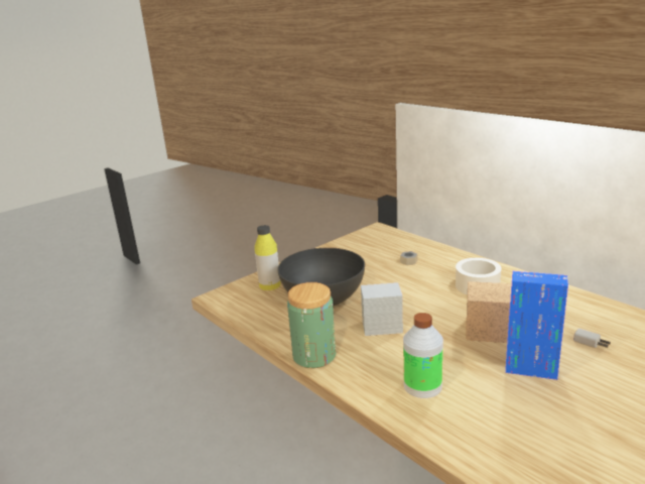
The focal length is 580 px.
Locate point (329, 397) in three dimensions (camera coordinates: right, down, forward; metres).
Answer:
(0.012, 0.274, 1.023)

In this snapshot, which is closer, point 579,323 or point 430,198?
point 579,323

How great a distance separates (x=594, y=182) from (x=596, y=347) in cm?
40.4

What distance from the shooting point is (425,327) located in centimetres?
94.5

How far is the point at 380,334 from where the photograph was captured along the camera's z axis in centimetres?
116.6

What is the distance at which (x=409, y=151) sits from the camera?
167.6 cm

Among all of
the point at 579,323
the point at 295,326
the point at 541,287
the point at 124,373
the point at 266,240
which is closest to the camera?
the point at 541,287

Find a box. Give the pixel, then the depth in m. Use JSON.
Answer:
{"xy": [536, 324], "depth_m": 0.970}

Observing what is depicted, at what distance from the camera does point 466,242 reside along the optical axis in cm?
162.2

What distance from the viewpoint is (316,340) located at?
3.439 ft

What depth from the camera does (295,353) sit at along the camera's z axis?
3.532 ft

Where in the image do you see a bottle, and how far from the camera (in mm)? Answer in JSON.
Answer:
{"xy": [266, 259], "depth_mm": 1341}

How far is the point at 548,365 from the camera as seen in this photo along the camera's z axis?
0.994 meters

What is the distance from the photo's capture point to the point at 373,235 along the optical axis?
64.34 inches

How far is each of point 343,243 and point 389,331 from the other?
0.473 m

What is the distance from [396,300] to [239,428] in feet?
4.537

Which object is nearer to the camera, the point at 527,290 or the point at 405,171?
the point at 527,290

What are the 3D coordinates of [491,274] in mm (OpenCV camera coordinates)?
(369, 72, 1268)

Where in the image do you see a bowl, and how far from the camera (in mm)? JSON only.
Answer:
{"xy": [324, 270], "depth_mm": 1379}

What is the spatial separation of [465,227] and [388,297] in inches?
22.20

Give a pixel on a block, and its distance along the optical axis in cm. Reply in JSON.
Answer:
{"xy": [382, 309], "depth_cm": 114.3}
